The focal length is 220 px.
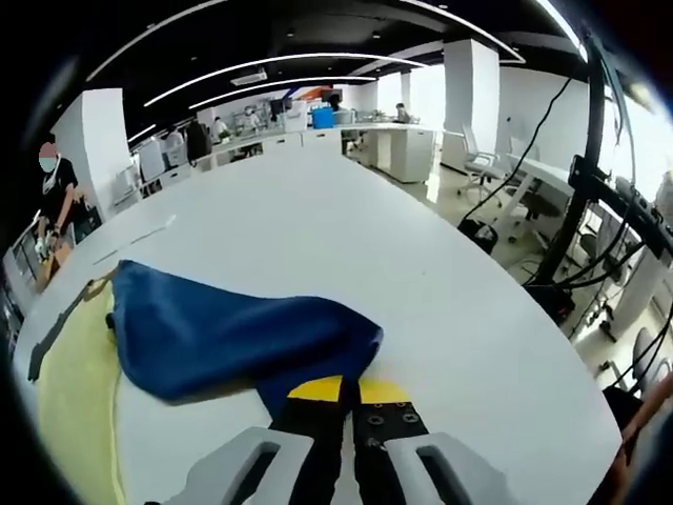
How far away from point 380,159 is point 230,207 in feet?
10.180

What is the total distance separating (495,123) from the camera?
8.204 feet

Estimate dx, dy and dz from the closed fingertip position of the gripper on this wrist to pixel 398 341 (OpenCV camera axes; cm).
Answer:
(2.4, -0.9, 1.3)

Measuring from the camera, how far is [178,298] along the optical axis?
16.3 cm

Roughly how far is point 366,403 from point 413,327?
0.255 ft

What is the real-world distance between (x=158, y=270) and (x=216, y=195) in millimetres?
224

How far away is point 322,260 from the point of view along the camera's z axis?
7.98 inches

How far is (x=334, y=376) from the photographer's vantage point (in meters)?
0.109

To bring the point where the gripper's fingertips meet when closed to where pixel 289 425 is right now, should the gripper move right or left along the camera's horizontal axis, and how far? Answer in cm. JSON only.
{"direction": "left", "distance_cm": 3.1}

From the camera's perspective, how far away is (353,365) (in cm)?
11.4

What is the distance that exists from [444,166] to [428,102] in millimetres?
1442

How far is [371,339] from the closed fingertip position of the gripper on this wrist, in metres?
0.016

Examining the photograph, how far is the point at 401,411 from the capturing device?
2.93 inches

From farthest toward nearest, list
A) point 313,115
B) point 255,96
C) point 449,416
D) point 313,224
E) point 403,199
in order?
point 255,96
point 313,115
point 403,199
point 313,224
point 449,416

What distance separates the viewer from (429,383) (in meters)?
0.116

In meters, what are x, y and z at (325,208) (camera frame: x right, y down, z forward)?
(-0.026, -0.081, 0.276)

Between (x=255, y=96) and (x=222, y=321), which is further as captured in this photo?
(x=255, y=96)

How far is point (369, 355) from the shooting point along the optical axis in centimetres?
12.0

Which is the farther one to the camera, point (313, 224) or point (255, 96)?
point (255, 96)

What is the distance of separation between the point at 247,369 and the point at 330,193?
265mm

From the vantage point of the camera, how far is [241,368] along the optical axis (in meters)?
0.116

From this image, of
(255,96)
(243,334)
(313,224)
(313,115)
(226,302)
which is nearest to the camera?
(243,334)

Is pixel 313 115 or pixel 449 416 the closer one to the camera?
pixel 449 416

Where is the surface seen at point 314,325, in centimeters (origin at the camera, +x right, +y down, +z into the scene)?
(-1.8, 3.2, 13.0)

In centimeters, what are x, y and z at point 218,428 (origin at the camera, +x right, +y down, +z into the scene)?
(-7.8, 9.6, 9.5)

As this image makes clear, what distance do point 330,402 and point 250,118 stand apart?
6014 millimetres

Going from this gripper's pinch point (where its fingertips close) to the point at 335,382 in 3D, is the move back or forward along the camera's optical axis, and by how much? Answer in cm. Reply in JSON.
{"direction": "back", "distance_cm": 3.0}
